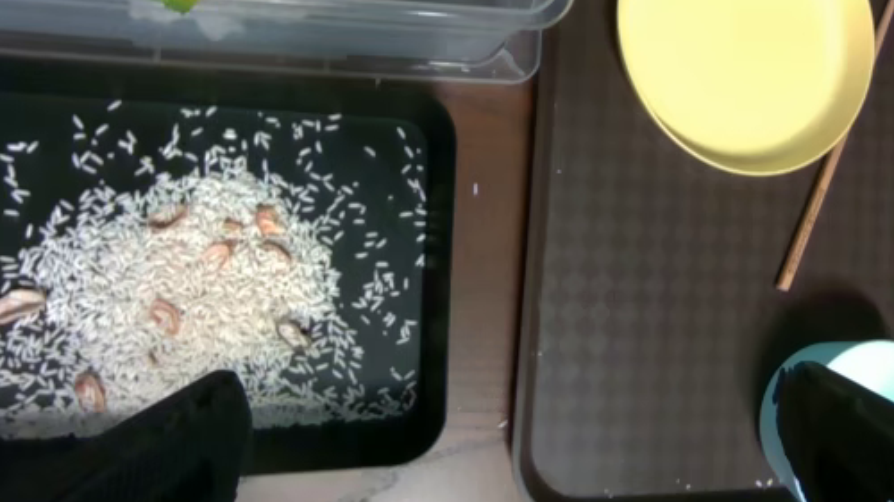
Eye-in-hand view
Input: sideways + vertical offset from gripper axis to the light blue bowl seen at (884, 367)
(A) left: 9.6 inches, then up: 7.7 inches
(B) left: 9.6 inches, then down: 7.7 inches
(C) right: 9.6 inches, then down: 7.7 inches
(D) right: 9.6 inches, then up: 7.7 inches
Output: C
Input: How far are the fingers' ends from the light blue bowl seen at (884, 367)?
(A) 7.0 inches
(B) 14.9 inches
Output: B
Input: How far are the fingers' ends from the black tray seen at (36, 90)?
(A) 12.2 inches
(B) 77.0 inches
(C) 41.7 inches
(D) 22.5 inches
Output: A
